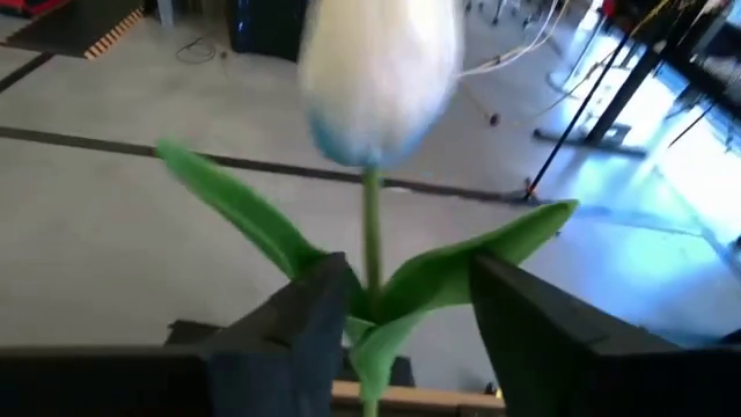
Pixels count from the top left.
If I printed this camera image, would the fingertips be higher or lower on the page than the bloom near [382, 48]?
lower

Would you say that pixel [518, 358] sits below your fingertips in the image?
yes

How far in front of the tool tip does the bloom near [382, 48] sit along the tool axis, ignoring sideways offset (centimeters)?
1.9 cm

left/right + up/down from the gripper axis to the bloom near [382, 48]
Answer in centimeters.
left by 0.7 cm, up by 6.0 cm

